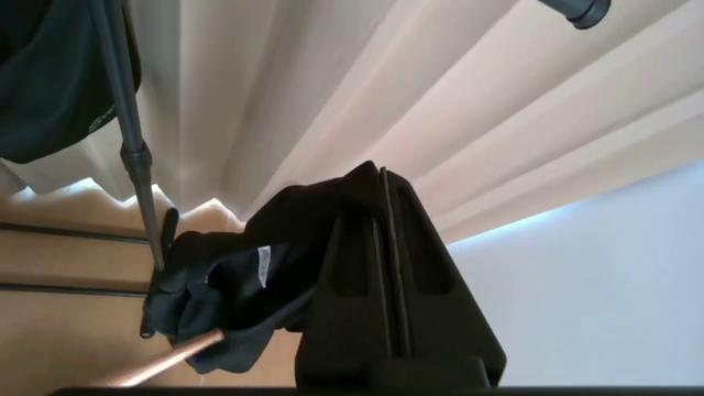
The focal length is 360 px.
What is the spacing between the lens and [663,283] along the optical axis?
0.748 metres

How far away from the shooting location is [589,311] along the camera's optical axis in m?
0.873

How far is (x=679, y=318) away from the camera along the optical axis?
2.351 feet

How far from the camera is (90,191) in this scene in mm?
1088

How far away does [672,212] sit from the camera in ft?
2.471

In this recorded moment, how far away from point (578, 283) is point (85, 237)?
139.1 cm

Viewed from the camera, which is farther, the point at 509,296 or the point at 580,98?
the point at 509,296

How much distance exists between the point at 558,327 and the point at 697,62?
0.700m

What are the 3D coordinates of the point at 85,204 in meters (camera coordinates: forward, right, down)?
(1.070, -0.802, 0.020)

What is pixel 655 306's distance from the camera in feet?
2.478

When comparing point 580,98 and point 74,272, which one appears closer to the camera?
point 580,98

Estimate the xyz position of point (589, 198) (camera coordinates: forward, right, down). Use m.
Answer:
(0.913, 0.627, 0.003)

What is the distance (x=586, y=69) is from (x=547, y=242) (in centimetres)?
61.1

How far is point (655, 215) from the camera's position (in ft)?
2.559

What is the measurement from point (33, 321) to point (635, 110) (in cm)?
147.3

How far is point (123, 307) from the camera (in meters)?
1.047

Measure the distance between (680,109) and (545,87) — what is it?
24.2 cm

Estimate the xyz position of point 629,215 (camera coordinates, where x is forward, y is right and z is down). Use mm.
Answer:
(825, 665, 41)

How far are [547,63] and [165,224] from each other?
1.112 meters

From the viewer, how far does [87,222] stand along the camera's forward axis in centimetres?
106.0

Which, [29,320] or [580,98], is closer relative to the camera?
[580,98]
